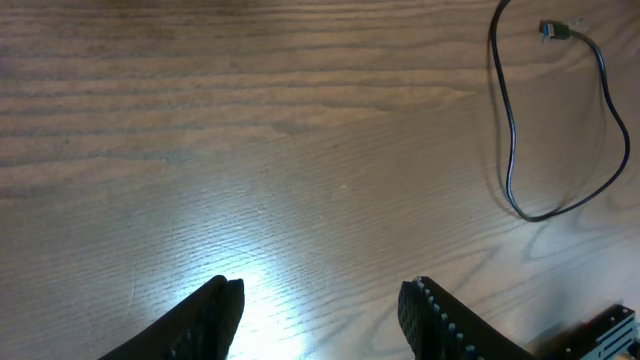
**Question:** Give me the range from the camera to point x=420, y=67. Measure in inches. Just the number.
**Answer:** 11.5

**Question:** So how far is point x=98, y=194 from point x=531, y=122? Measure in inches. Just the number.
**Answer:** 16.4

**Question:** Of point x=197, y=327 and point x=179, y=142, which has the smaller depth?
**Answer:** point x=197, y=327

**Question:** point x=98, y=194 vs point x=583, y=336, which is further away
**Answer:** point x=583, y=336

**Question:** What is the distance between the camera and point x=459, y=141? Measure in inches. Just the number.
**Answer:** 12.8

**Question:** how far away is point x=531, y=122 from the camera in this shot
Measure in inches. Just the number.
**Answer:** 14.3

